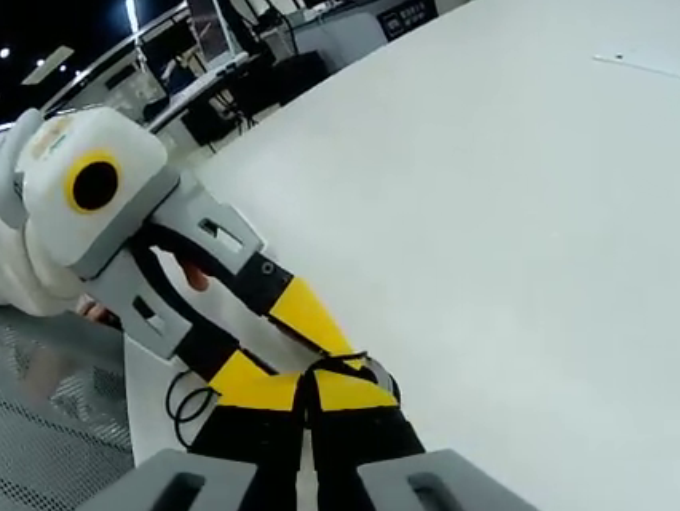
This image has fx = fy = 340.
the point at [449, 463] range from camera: 0.057 metres
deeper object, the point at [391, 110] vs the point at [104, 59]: The point at [104, 59]
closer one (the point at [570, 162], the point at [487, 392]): The point at [487, 392]
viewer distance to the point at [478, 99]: 0.301 metres
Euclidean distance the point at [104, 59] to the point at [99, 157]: 5.277 metres
